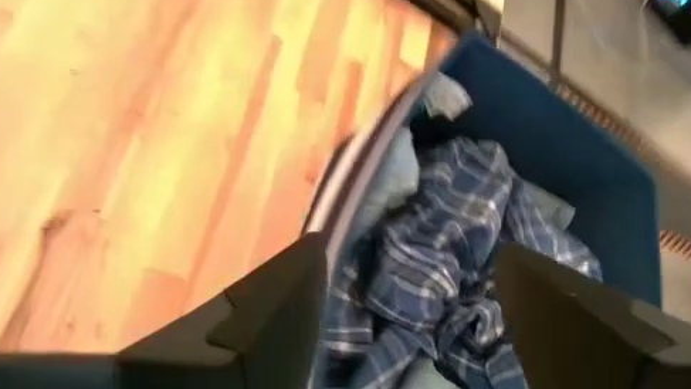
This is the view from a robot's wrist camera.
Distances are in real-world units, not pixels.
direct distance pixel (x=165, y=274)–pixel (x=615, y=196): 44.3 cm.
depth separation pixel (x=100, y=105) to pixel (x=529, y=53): 150.6 cm.
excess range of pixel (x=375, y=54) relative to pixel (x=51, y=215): 21.5 cm.
